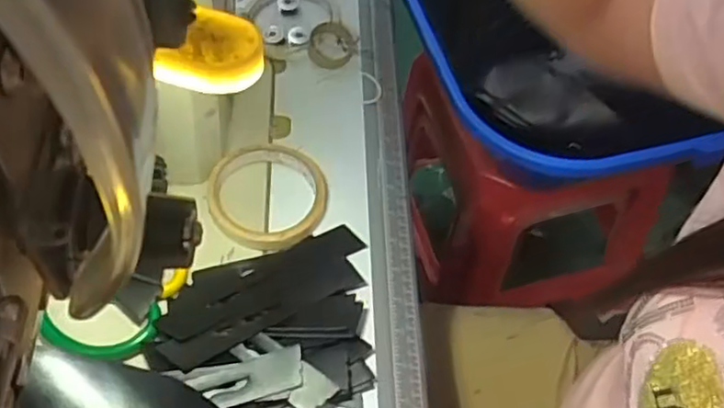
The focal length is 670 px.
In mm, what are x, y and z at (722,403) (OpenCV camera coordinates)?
(155, 86, 287)

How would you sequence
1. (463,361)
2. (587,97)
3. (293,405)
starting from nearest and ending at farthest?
(293,405) → (463,361) → (587,97)

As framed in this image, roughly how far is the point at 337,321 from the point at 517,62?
402mm

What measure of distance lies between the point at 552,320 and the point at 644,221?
1.510 ft

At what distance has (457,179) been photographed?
36.71 inches

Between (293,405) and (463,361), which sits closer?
(293,405)

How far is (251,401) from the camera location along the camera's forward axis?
43.1cm

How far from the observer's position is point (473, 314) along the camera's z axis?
0.64 metres

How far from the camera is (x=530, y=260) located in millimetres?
1392

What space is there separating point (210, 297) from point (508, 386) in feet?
0.90

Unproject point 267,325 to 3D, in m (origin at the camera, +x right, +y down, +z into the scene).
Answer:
(-0.065, 0.085, 0.464)

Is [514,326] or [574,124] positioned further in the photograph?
[574,124]

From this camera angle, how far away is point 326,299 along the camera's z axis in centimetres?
48.1

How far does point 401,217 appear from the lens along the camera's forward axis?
0.55 metres

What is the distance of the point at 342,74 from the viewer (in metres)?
0.61

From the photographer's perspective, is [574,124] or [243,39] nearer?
[243,39]

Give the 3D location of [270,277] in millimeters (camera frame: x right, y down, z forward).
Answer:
(-67, 55, 492)

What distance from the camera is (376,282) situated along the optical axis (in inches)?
19.69

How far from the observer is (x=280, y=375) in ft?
1.44

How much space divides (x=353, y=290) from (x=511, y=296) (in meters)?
0.62

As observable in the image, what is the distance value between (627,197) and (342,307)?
61.3 centimetres

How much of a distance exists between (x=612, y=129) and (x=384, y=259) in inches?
12.23

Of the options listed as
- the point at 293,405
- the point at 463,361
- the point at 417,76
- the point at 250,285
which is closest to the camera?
the point at 293,405
